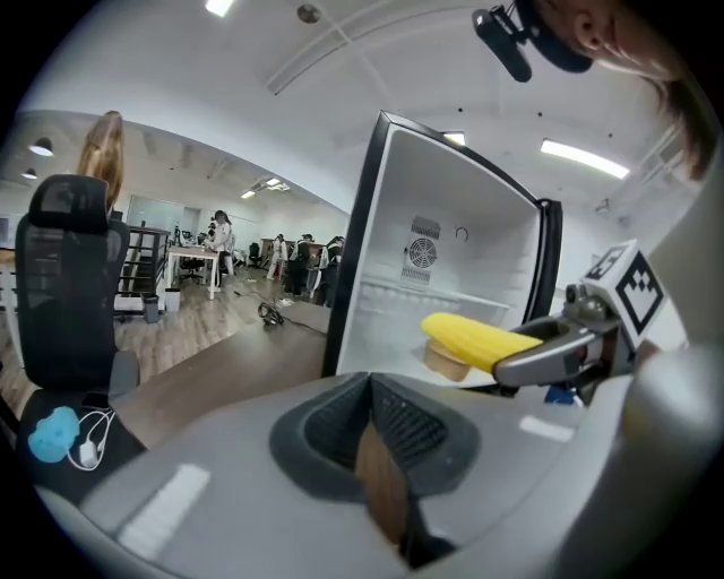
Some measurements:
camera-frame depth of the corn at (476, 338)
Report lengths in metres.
Roughly 0.15 m from the viewpoint.

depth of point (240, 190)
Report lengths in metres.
Roughly 3.56 m from the viewpoint.

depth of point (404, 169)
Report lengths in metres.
Roughly 0.31 m from the viewpoint.

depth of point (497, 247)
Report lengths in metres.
Roughly 0.39 m from the viewpoint.

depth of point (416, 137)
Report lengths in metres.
Roughly 0.21 m from the viewpoint.

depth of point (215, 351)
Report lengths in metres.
Roughly 0.29 m from the viewpoint.

